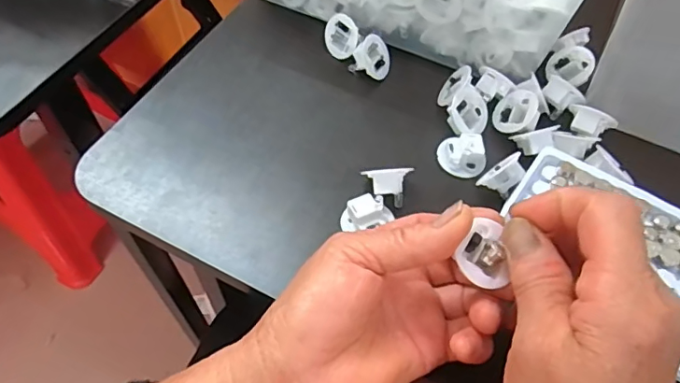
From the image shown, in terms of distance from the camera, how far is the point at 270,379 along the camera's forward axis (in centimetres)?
22.1

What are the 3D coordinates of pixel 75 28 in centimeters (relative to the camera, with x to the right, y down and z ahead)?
(-22.4, -13.8, 44.5)

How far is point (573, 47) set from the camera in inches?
15.55

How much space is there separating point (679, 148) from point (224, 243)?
1.027 ft

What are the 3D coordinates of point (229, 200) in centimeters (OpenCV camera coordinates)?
(-7.1, 0.6, 33.9)

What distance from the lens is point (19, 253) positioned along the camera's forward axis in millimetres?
1116

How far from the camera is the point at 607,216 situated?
20.4 centimetres

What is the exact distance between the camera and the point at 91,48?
429 mm

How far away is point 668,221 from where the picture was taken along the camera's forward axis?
311mm

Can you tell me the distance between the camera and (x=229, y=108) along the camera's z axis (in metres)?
0.381

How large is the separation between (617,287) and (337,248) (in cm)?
11.6

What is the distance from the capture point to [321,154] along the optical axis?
0.362m

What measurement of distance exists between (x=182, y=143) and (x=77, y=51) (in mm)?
140

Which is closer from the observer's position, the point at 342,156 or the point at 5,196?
the point at 342,156

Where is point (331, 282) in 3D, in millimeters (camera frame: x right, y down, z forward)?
(-4, 41, 234)

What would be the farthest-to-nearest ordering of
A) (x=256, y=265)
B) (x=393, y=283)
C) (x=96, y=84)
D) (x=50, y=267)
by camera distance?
(x=50, y=267), (x=96, y=84), (x=256, y=265), (x=393, y=283)

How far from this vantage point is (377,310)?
0.868 feet

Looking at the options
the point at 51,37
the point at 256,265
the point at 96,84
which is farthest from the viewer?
the point at 96,84

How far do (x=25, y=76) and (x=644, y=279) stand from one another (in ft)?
1.377

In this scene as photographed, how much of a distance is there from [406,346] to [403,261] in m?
0.043

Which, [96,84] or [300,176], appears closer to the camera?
[300,176]

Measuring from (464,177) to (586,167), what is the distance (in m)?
0.075
